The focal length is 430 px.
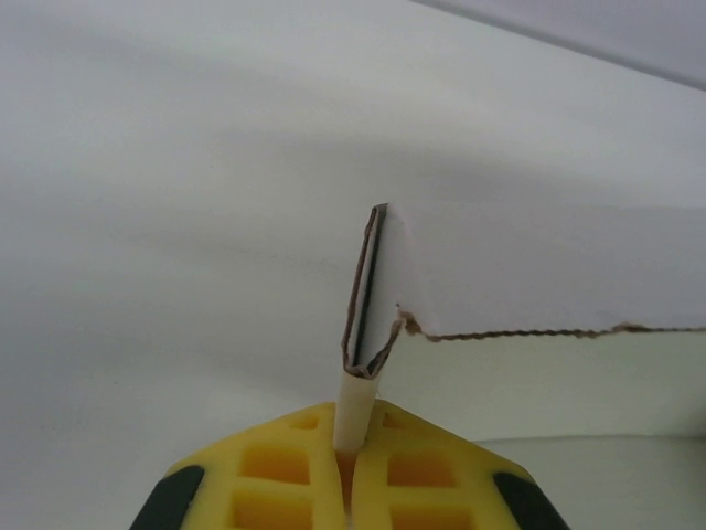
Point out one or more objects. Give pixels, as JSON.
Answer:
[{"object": "paper box", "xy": [530, 276]}]

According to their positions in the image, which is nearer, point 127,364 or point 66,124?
point 127,364

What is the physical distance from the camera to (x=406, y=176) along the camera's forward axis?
0.298 m

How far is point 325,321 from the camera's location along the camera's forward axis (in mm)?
239

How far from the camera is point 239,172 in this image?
26.6cm

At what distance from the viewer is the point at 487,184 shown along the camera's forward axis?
31.4 cm

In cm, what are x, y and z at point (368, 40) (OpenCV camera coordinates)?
(1.6, -18.3, 35.0)

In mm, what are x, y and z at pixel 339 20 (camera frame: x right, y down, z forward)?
(-8, -200, 352)

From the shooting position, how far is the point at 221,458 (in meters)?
0.067

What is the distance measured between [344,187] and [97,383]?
17.6cm

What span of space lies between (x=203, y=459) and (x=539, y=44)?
0.462 m

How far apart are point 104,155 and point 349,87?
17.3 cm

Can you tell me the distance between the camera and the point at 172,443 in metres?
0.197

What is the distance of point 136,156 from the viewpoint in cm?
25.4

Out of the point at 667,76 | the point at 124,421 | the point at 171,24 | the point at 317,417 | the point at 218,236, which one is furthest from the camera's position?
the point at 667,76

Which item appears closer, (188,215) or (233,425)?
(233,425)

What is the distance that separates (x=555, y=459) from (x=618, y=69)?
42.1 centimetres

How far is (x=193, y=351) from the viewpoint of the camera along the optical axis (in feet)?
0.708
